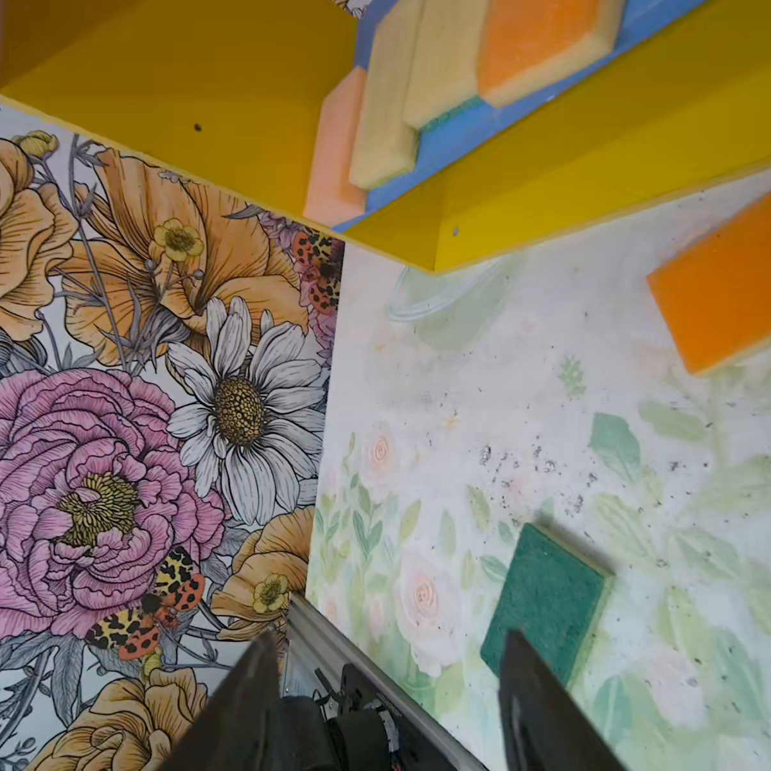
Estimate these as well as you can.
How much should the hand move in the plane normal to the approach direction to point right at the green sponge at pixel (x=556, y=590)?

The in-plane displacement from the gripper axis to the green sponge at pixel (x=556, y=590) amounts to 4.8 inches to the right and 6.3 inches down.

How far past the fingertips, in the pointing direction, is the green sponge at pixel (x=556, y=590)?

Still 6.2 inches.

